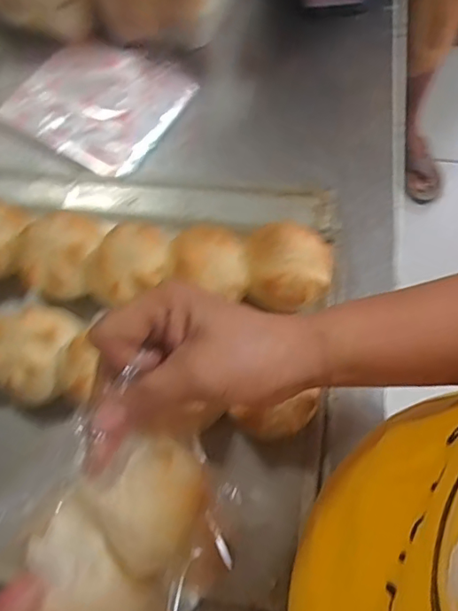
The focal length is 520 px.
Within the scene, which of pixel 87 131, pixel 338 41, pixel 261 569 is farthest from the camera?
pixel 338 41

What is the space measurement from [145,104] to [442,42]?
73.6 centimetres

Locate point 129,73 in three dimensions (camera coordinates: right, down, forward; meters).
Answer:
(-0.116, -0.271, 0.608)

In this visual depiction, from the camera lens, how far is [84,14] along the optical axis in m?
0.62

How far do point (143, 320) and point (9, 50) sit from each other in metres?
0.57

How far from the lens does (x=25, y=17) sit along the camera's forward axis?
0.62 meters

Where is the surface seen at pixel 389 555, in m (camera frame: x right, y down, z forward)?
(0.072, 0.112, 0.235)

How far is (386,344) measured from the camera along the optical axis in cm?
27.2

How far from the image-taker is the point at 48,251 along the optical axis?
0.45m

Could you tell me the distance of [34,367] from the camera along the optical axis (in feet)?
1.40

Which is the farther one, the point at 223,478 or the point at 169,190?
the point at 169,190

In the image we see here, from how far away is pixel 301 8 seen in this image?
2.171ft

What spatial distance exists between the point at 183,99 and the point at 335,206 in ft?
0.75

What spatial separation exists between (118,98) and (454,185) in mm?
1114

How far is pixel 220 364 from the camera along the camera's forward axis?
9.83 inches

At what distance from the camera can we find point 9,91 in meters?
0.64

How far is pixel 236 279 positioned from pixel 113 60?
34.4 centimetres

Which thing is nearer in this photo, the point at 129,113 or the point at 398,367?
the point at 398,367

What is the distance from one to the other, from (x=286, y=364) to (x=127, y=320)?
81mm

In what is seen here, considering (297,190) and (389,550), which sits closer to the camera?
(389,550)

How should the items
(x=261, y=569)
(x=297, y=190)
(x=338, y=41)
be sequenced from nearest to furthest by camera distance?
(x=261, y=569), (x=297, y=190), (x=338, y=41)

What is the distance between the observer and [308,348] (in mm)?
265

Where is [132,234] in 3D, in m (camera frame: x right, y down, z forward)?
(-0.086, -0.064, 0.467)
